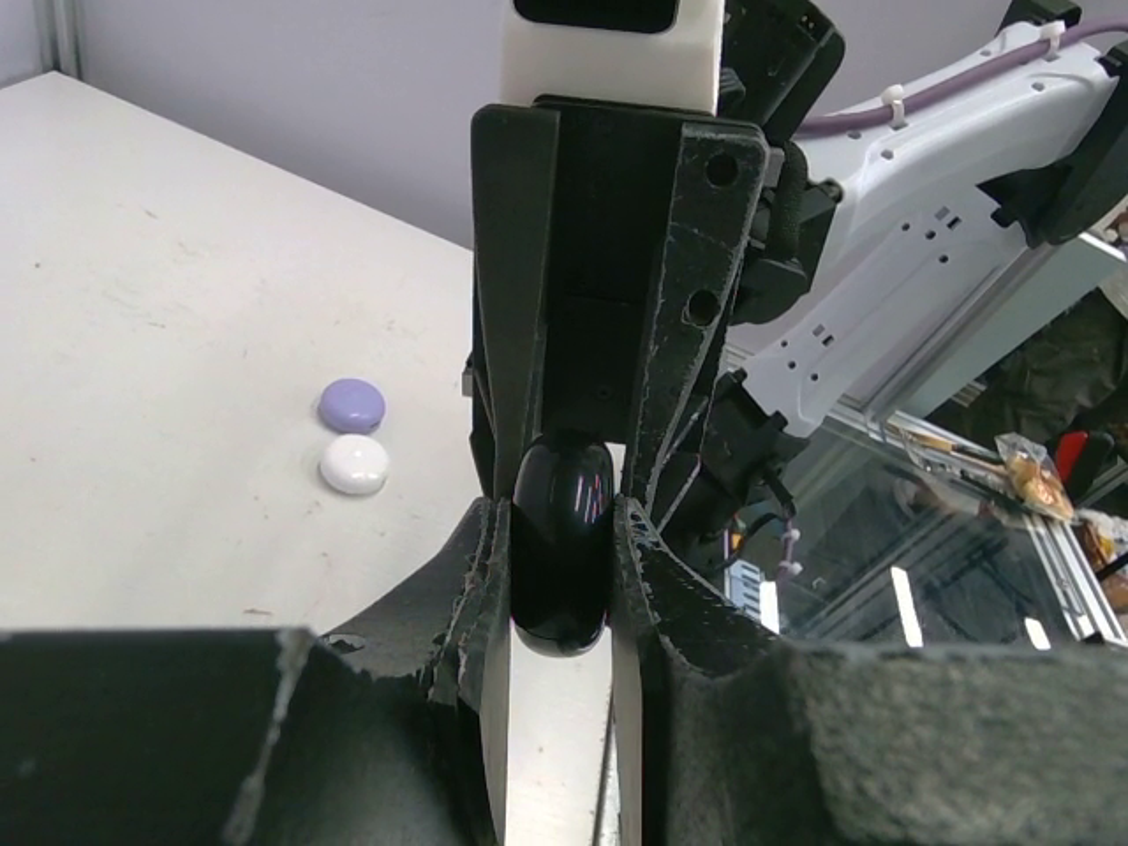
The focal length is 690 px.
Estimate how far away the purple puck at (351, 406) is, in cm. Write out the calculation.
Physical span: about 4.9 cm
Edges: (319, 406), (385, 406)
Apparent span = 385 - 319 = 66 px
Depth = focal length * physical span / apparent span = 690 * 4.9 / 66 = 51.2 cm
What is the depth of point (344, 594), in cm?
44.6
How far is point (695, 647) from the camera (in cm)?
7.2
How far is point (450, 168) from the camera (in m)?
0.766
